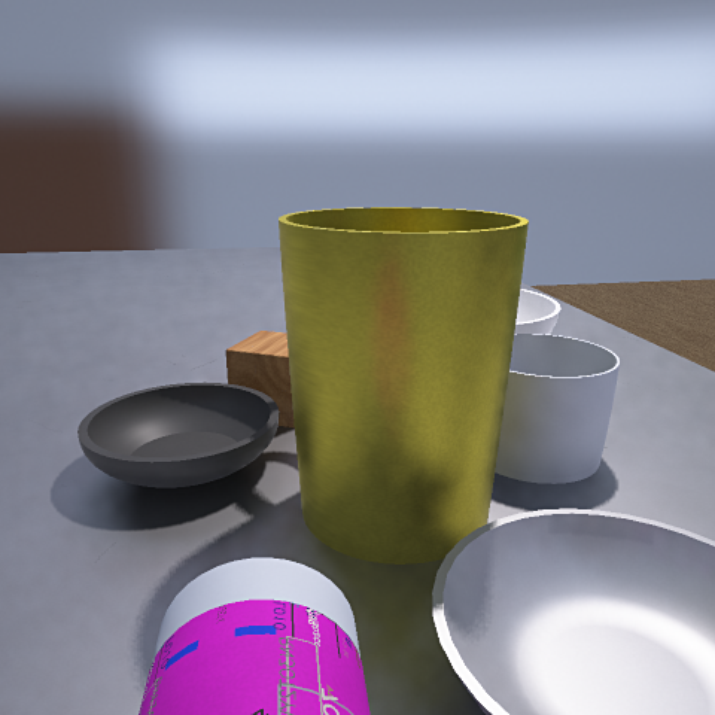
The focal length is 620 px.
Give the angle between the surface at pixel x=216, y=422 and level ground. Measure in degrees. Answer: around 36 degrees
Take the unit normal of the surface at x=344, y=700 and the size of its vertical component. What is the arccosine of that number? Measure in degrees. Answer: around 48 degrees
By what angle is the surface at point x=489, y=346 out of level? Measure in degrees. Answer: around 87 degrees
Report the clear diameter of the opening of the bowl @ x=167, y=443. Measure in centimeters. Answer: around 8cm
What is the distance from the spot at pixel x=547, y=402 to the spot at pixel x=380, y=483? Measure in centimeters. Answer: around 9cm
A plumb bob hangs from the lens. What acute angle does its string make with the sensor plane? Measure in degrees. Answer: around 18 degrees
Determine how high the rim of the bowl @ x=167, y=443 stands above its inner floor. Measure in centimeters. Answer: around 2cm
